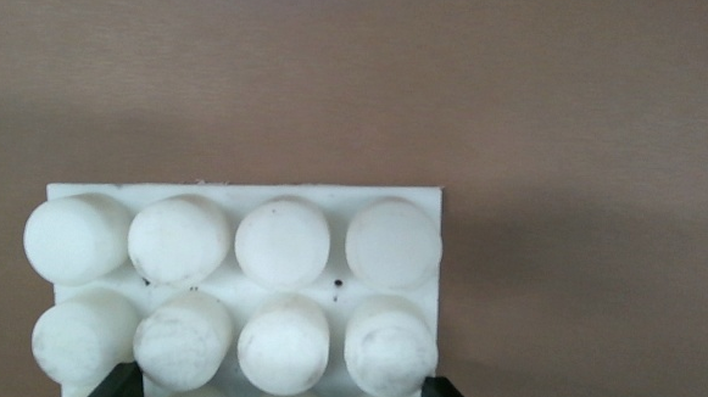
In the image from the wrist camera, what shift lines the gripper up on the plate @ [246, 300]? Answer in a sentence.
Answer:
Lining the jaws up with the plate @ [246, 300] requires a translation of 0.5 inches to the left and 1.2 inches up.
